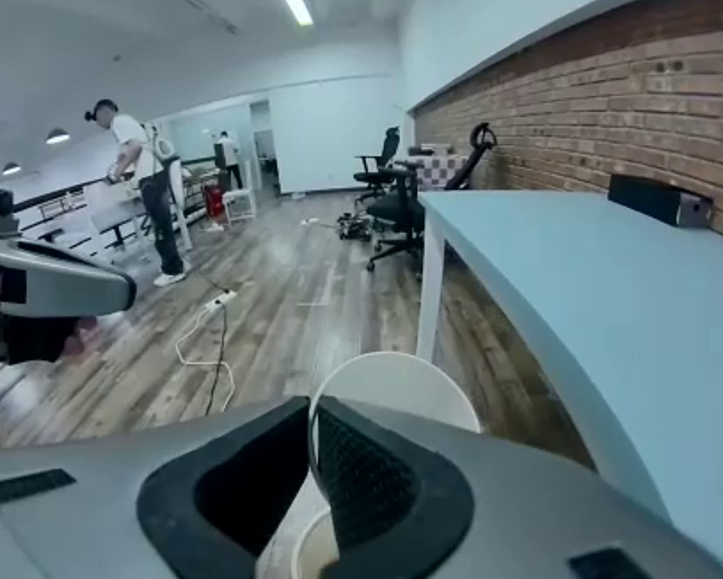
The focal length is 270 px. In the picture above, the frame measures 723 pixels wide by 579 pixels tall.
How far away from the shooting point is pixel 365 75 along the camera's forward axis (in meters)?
4.03

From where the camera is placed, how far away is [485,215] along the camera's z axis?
54.6 cm

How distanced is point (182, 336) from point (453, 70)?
2915 millimetres

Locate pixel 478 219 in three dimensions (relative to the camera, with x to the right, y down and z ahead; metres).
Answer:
(0.240, -0.137, 0.525)

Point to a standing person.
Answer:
(144, 192)

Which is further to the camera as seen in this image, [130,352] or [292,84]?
[292,84]

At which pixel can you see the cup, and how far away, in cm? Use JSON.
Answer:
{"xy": [393, 382], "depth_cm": 13.3}

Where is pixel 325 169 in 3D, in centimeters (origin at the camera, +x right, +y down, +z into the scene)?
(-65.1, -236.2, 493.5)

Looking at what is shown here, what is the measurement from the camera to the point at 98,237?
56.27 inches

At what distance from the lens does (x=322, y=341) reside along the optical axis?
4.490 feet

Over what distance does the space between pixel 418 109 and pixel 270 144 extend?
300.8 centimetres

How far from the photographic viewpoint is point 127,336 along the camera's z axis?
1.33 m

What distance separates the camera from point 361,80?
408.1cm

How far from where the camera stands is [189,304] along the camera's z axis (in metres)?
1.68

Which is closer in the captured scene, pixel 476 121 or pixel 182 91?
pixel 476 121

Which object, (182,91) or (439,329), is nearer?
(439,329)

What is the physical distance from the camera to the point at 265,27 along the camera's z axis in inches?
134.58

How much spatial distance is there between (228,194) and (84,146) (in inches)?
167.84

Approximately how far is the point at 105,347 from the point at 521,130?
290.3cm
